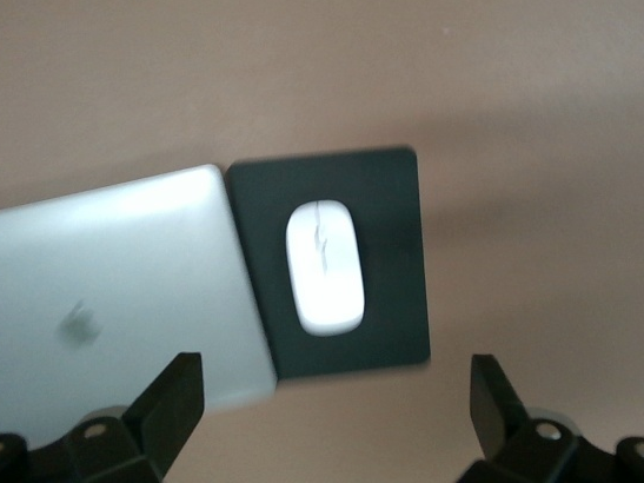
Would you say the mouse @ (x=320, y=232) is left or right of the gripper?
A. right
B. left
B
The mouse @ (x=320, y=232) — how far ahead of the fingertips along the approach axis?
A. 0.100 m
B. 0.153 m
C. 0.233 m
C
